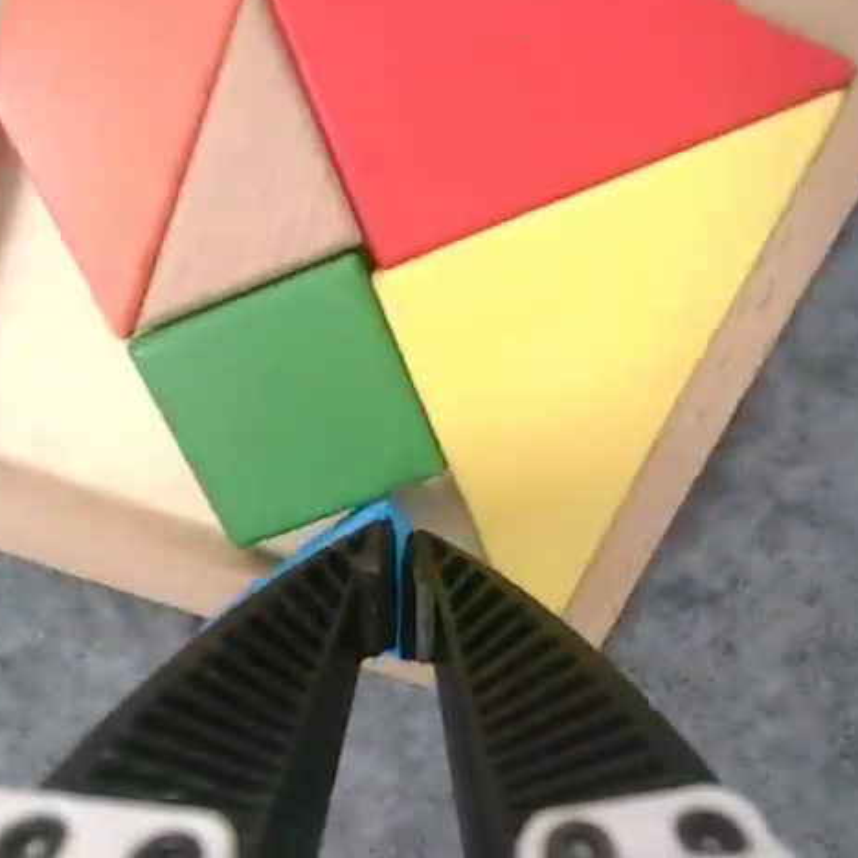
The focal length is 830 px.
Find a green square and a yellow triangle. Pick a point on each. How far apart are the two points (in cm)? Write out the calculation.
Green square: pixel (282, 388), depth ≈ 11.8 cm
Yellow triangle: pixel (555, 333), depth ≈ 11.9 cm
Offset in the image plane ≈ 4.0 cm
Depth offset = 11.9 - 11.8 = 0.1 cm
Straight-line distance = √(offset in the image plane² + depth offset²) = √(4.0² + 0.1²) = 4.0 cm
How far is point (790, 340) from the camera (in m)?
0.130
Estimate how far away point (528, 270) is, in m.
0.115
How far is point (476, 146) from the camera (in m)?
0.108
